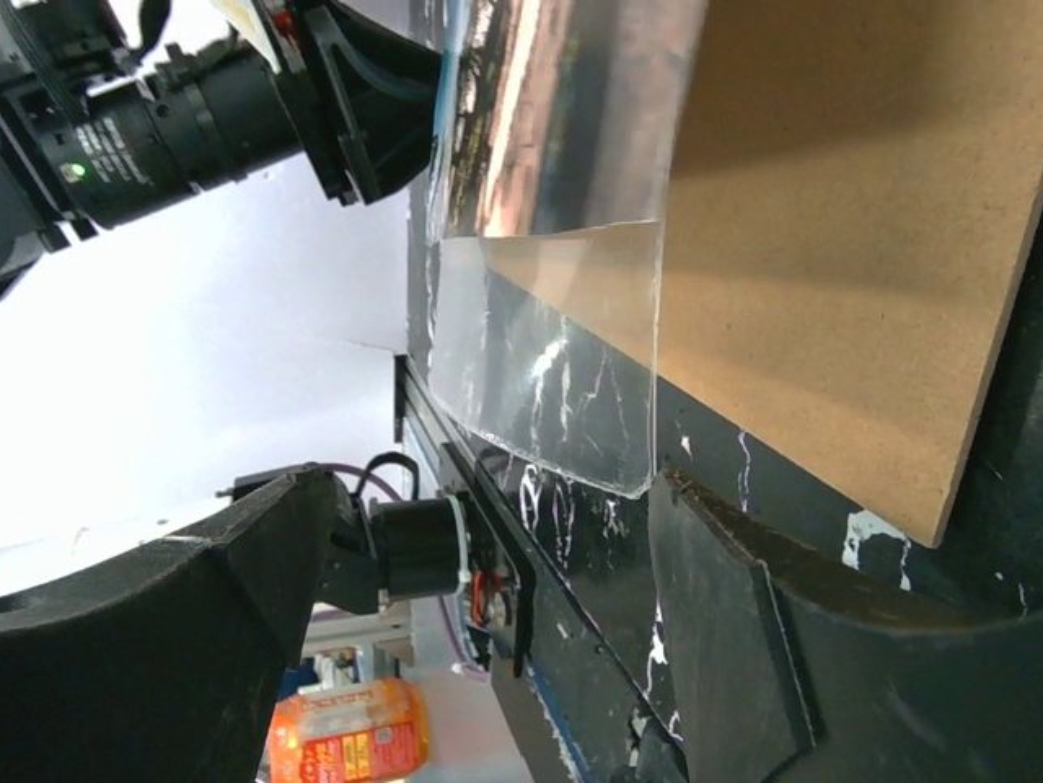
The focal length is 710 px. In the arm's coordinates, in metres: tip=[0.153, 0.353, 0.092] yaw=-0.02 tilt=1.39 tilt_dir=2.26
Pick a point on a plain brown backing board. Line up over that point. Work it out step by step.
Plain brown backing board: pixel (877, 113)
Going straight down, the gripper lands at: (788, 467)
Error right in the image ≈ 0.032 m
Error up in the image ≈ 0.073 m
Image right, in the arm's axes = (cos(yaw), sin(yaw)) = (cos(-0.02), sin(-0.02)) = (1.000, -0.020)
Image up, in the arm's axes = (-sin(yaw), cos(yaw)) = (0.020, 1.000)
Move = error right * image right + error up * image up = 0.032 * (1.000, -0.020) + 0.073 * (0.020, 1.000) = (0.033, 0.072) m
Goal = tip + move = (0.153, 0.353) + (0.033, 0.072) = (0.186, 0.425) m
Distance to move = sqrt(0.033^2 + 0.072^2) = 0.079 m
Lined up before moving (within 0.02 m)? 0.079 >= 0.02, so no
